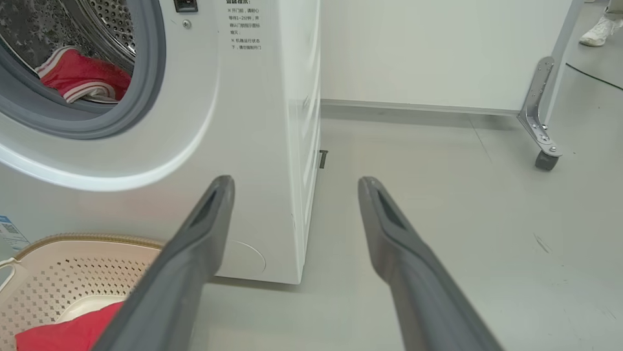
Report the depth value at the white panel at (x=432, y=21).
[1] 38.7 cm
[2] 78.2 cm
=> [2]
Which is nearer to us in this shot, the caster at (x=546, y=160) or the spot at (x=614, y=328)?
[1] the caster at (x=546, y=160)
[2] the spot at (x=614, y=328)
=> [2]
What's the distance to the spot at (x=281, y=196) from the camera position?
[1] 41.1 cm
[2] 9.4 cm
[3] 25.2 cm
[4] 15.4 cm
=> [1]
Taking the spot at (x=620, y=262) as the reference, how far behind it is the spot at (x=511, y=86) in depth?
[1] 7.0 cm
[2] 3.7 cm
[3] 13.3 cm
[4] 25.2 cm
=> [4]
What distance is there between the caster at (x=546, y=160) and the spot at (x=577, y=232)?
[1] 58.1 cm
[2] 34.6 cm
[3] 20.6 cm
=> [3]
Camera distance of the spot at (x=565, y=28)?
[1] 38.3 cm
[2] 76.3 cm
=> [2]
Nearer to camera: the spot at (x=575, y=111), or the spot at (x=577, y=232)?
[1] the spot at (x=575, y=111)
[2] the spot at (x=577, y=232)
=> [2]
